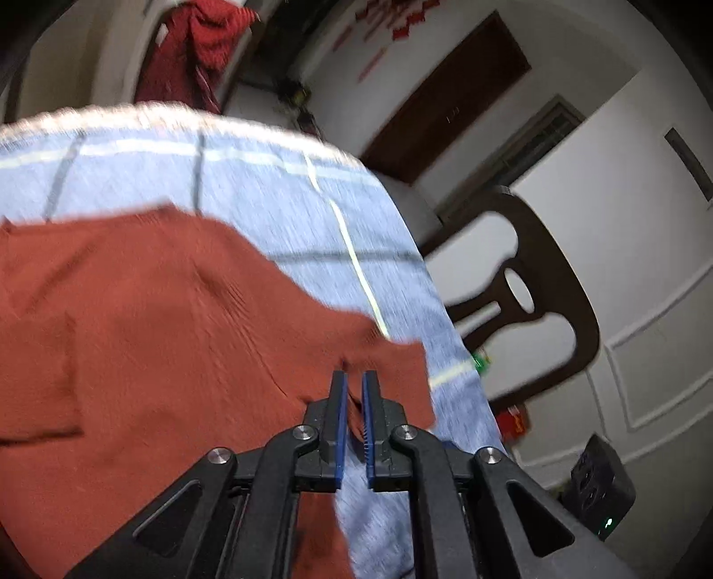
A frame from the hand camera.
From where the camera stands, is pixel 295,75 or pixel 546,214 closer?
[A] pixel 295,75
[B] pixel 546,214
B
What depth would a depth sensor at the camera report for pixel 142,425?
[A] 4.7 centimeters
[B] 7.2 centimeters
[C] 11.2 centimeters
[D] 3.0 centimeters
C
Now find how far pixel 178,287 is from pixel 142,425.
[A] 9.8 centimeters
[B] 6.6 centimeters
A
